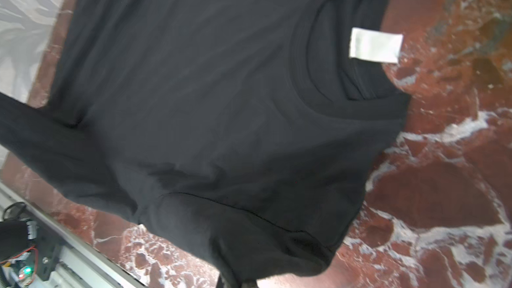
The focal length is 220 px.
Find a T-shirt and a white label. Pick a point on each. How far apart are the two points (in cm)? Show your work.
T-shirt: at (214, 125), depth ≈ 29.3 cm
White label: at (371, 45), depth ≈ 23.3 cm
Difference in the image plane ≈ 18.6 cm
Depth difference = 29.3 - 23.3 = 6.0 cm
Total distance = √(difference in the image plane² + depth difference²) = √(18.6² + 6.0²) = 19.5 cm
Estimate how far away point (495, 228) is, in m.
0.17
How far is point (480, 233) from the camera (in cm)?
17.6
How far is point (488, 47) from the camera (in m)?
0.20
